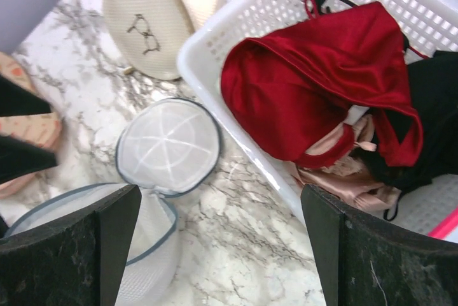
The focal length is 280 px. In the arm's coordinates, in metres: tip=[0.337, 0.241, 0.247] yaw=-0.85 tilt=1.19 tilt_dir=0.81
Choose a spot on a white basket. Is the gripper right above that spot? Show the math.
White basket: pixel (442, 25)
Where the gripper would land: (264, 219)
Offset right in the image: about 0.210 m
Offset up in the image: about 0.191 m
Image right, in the arm's axes = (cos(yaw), sin(yaw)) = (cos(-0.85), sin(-0.85)) = (0.660, -0.751)
Image up, in the arm's axes = (-sin(yaw), cos(yaw)) = (0.751, 0.660)
Move = offset right * image right + offset up * image up = 0.210 * (0.660, -0.751) + 0.191 * (0.751, 0.660) = (0.282, -0.032) m
Target = tip + move = (0.337, 0.241) + (0.282, -0.032) = (0.619, 0.209) m
Length of the move = sqrt(0.282^2 + (-0.032)^2) = 0.284 m
Lined up (within 0.02 m)? 0.284 >= 0.02, so no
